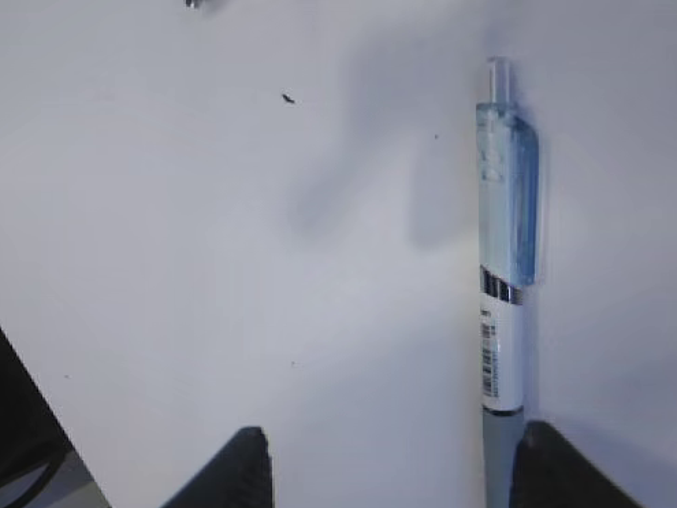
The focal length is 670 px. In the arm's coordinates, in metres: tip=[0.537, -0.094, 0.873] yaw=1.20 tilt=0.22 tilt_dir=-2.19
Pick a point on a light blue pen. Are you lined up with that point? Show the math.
Light blue pen: at (505, 137)
Where the gripper would land: (440, 290)
Error right in the image: about 0.016 m
Error up in the image: about 0.045 m
Image right, in the arm's axes = (cos(yaw), sin(yaw)) = (cos(1.20), sin(1.20)) = (0.362, 0.932)
Image up, in the arm's axes = (-sin(yaw), cos(yaw)) = (-0.932, 0.362)
Move = error right * image right + error up * image up = 0.016 * (0.362, 0.932) + 0.045 * (-0.932, 0.362) = (-0.036, 0.031) m
New position = tip + move = (0.537, -0.094) + (-0.036, 0.031) = (0.501, -0.063) m
Length of the move = sqrt((-0.036)^2 + 0.031^2) = 0.048 m
Lined up (within 0.02 m)? 0.048 >= 0.02, so no
